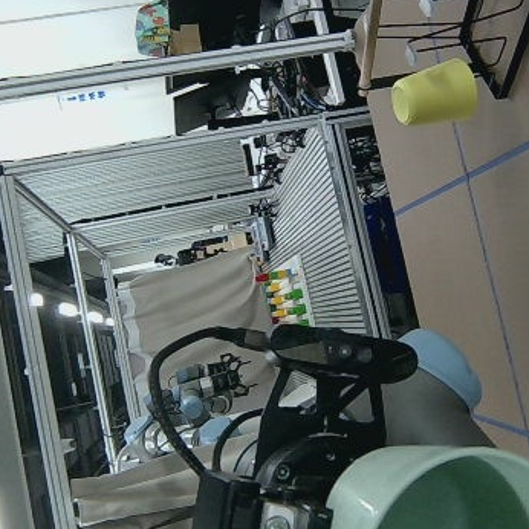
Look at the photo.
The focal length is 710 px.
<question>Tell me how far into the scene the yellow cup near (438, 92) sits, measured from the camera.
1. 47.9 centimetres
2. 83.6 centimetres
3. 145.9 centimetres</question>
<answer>2</answer>
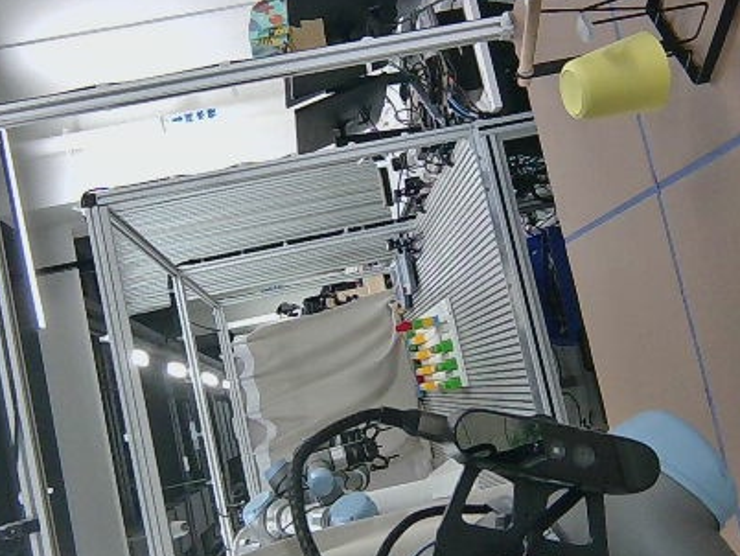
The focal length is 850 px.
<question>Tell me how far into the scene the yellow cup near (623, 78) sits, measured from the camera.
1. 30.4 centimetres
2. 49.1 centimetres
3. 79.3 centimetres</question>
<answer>3</answer>
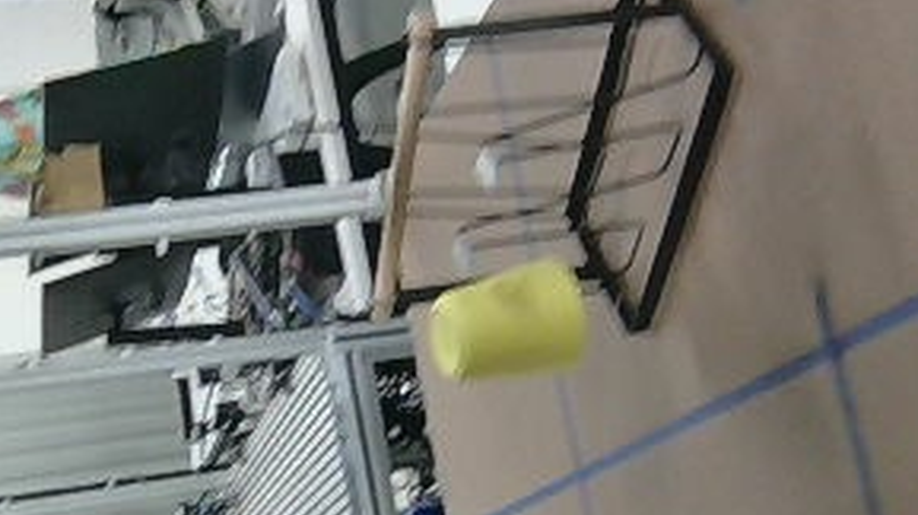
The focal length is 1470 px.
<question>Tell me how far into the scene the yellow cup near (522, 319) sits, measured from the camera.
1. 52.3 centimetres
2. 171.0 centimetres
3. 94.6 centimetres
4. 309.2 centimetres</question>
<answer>3</answer>
